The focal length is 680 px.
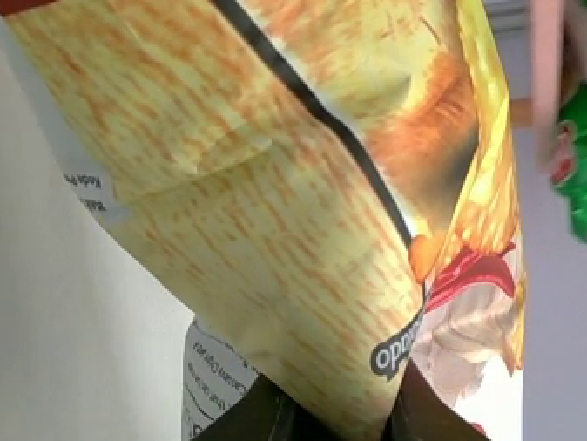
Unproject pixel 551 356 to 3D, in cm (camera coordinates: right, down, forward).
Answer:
(28.9, 15.2, 72.7)

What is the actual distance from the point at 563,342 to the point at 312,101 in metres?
0.71

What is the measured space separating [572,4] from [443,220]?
0.39 metres

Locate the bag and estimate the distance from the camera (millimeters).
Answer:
(303, 150), 97 millimeters

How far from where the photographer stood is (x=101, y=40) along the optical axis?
0.302 ft

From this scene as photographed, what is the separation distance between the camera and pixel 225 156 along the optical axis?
0.10 metres

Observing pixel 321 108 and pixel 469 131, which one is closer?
pixel 321 108

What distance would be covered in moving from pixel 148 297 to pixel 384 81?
23.0 cm

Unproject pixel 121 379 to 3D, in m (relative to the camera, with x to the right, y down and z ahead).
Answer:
(-0.071, 0.066, 0.283)

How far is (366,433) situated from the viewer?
108mm

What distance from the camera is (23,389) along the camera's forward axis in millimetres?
231

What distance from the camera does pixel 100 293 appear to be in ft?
0.91

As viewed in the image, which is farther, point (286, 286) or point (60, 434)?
point (60, 434)

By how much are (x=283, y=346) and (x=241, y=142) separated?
3.2cm

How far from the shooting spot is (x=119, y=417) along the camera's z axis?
0.913 ft

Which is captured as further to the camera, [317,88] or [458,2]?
[458,2]

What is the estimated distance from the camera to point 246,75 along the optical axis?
0.09 metres

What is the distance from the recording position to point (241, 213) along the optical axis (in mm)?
99
